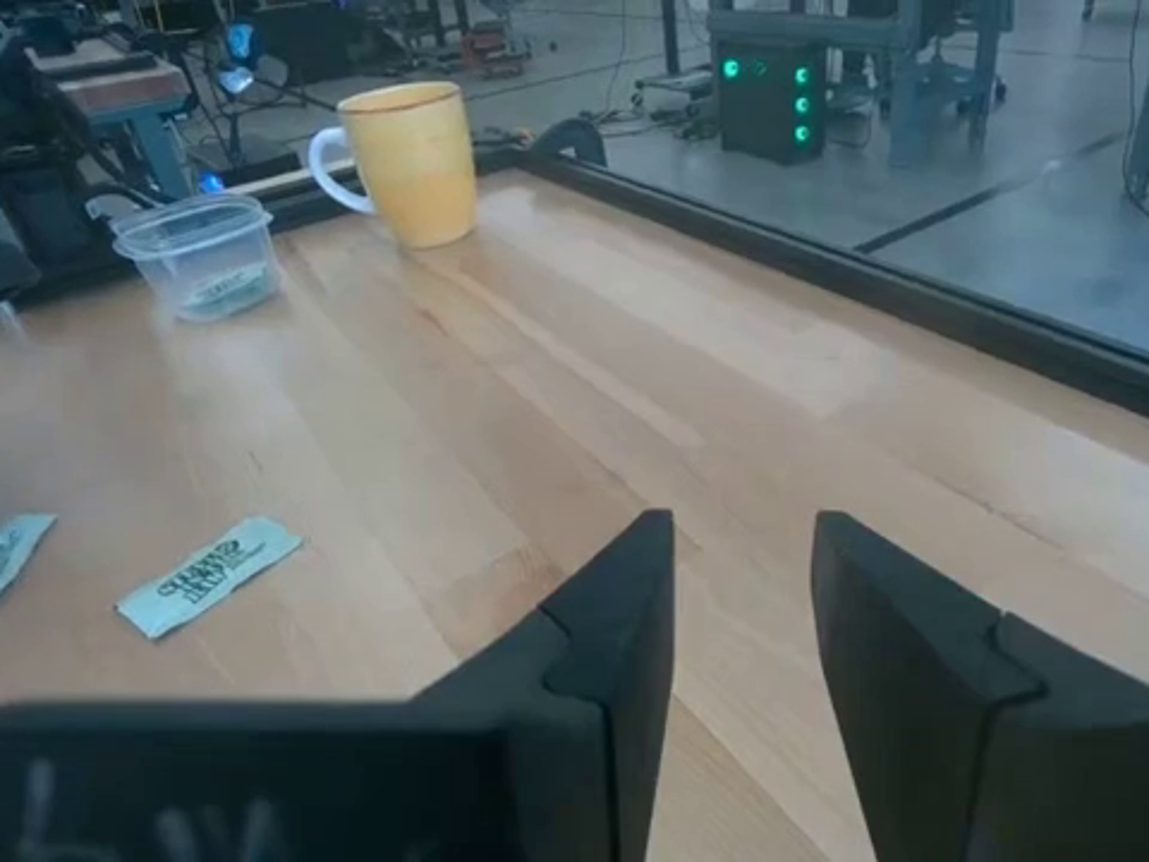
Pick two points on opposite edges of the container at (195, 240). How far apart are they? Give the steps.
True span ≈ 7.9 cm
Opposite edges: (184, 203), (213, 319)
Span in the image = √((213 - 184)² + (319 - 203)²) = 120 px
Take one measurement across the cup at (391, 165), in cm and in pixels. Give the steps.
True span ≈ 11.2 cm
Opposite edges: (382, 89), (401, 244)
Span in the image = √((401 - 382)² + (244 - 89)²) = 156 px
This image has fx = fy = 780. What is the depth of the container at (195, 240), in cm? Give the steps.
Depth = focal length × true span / span in the image = 780 × 7.9 / 120 = 51.4 cm
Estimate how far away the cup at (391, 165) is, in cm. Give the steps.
Depth = focal length × true span / span in the image = 780 × 11.2 / 156 = 56.0 cm
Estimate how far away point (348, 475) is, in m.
0.356
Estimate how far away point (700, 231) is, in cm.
55.6
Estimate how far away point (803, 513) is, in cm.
30.9
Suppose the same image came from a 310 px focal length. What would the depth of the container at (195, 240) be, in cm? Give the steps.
Depth = focal length × true span / span in the image = 310 × 7.9 / 120 = 20.4 cm
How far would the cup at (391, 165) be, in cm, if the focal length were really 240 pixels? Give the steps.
Depth = focal length × true span / span in the image = 240 × 11.2 / 156 = 17.2 cm
